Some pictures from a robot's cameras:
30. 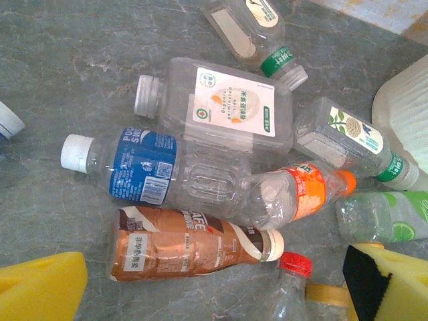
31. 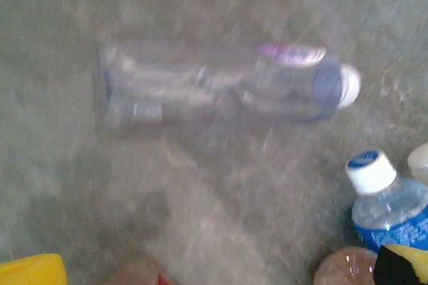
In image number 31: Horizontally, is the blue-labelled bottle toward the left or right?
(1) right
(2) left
1

